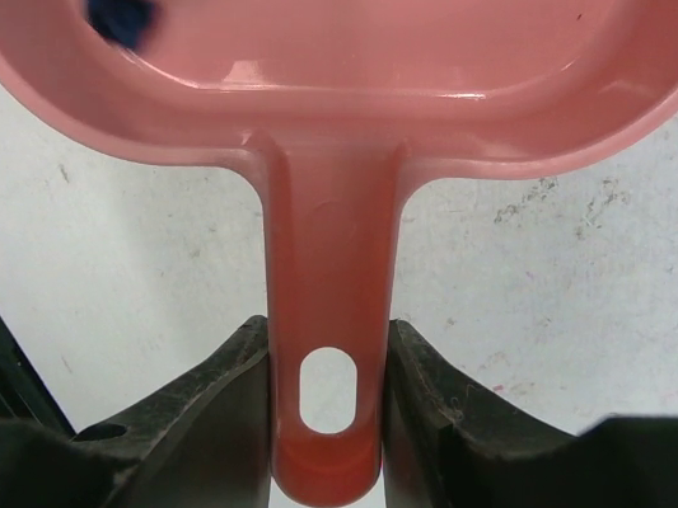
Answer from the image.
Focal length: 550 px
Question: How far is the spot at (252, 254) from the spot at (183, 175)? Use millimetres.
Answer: Approximately 43mm.

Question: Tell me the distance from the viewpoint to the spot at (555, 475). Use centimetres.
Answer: Approximately 4.2cm.

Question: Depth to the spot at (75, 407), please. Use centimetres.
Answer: Approximately 27.1cm.

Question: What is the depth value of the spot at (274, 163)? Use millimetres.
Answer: Approximately 106mm.

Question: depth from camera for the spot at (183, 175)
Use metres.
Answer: Approximately 0.214m.

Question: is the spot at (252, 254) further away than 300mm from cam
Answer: Nope.

